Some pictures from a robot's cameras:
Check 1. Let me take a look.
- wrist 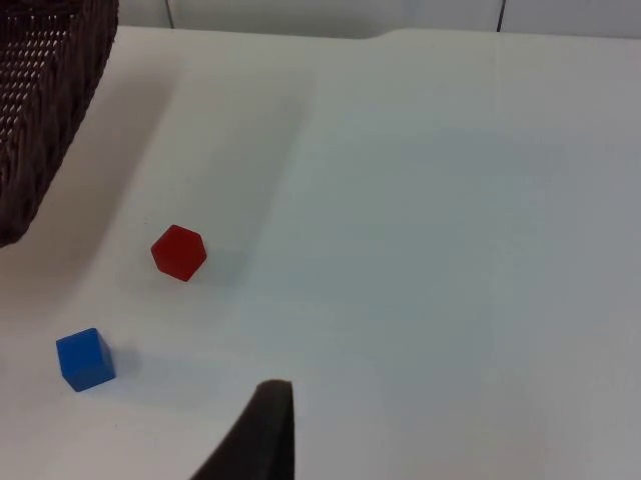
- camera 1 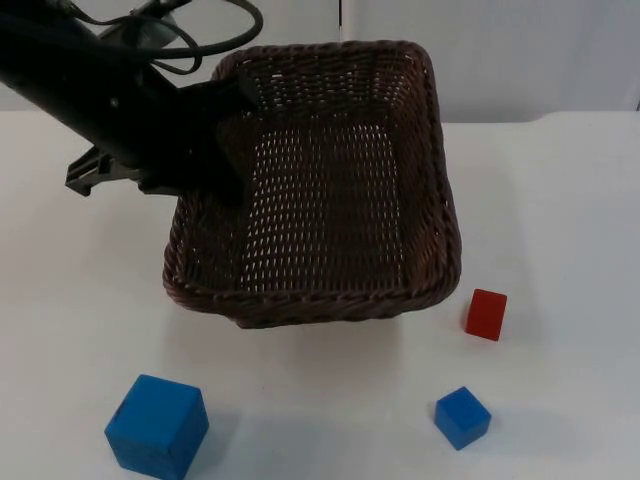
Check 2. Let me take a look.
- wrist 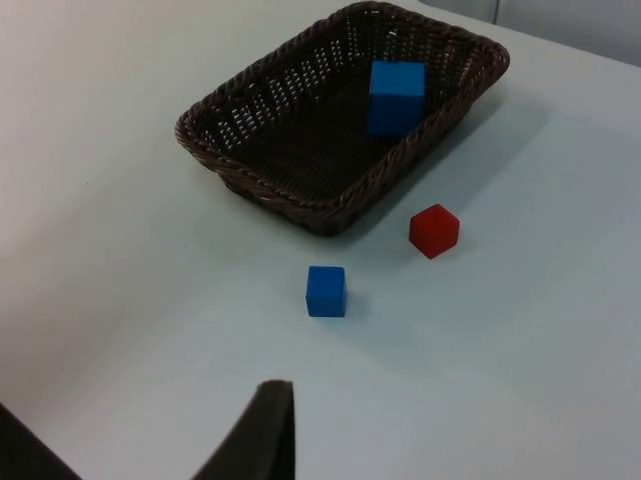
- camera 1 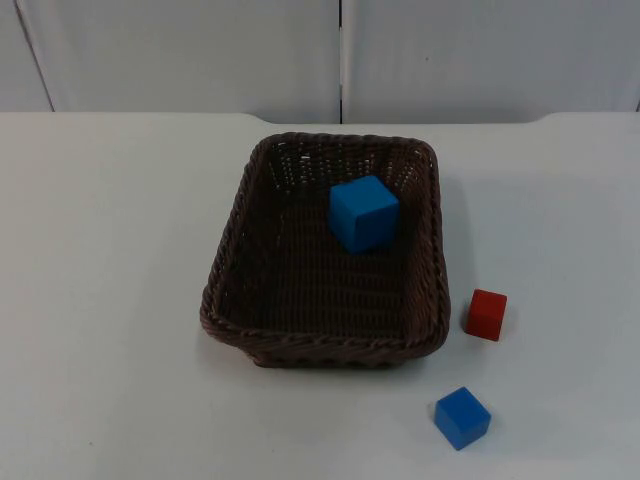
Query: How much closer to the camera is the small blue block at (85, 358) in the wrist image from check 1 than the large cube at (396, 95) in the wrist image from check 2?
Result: 5.6 inches
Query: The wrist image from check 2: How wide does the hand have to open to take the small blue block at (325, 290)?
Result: 1.2 inches
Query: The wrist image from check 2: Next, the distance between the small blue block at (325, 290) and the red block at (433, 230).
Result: 4.2 inches
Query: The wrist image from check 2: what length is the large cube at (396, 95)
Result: 2.8 inches
